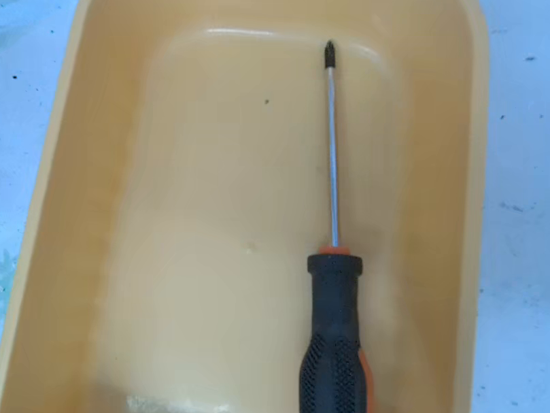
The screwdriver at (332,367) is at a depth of 0.20m.
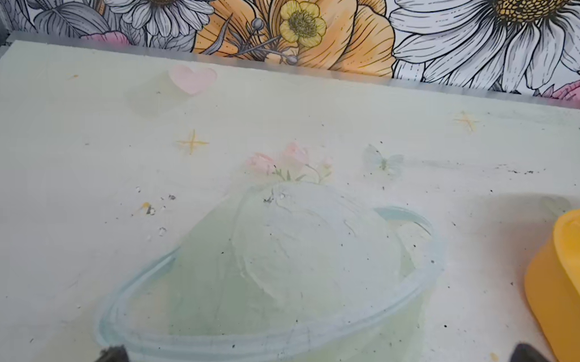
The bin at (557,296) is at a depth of 0.28m.
